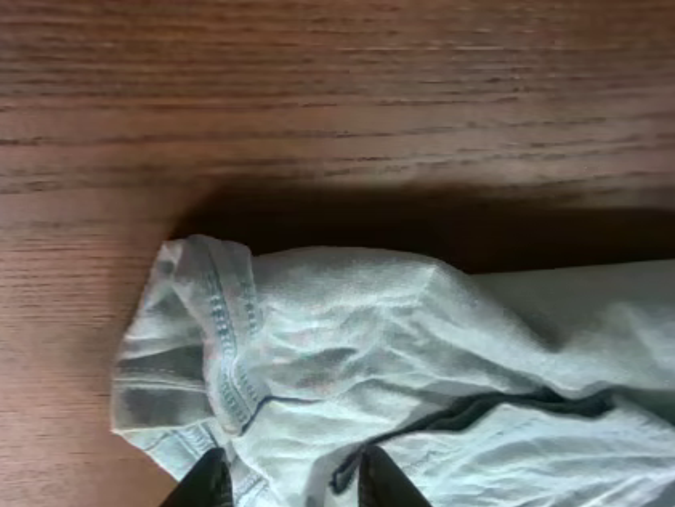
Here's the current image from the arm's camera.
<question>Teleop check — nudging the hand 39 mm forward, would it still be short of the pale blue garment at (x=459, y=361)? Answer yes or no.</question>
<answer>yes</answer>
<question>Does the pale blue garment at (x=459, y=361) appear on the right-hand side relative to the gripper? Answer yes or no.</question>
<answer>yes</answer>
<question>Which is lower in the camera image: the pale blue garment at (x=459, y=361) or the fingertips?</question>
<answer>the fingertips</answer>
